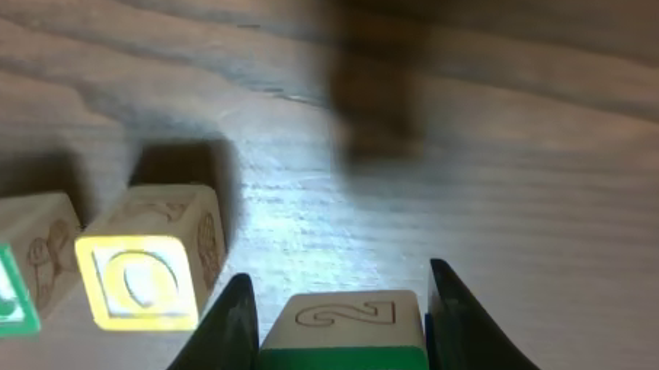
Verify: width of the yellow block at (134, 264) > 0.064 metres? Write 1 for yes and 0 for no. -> 0
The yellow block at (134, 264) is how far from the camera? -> 12.4 centimetres.
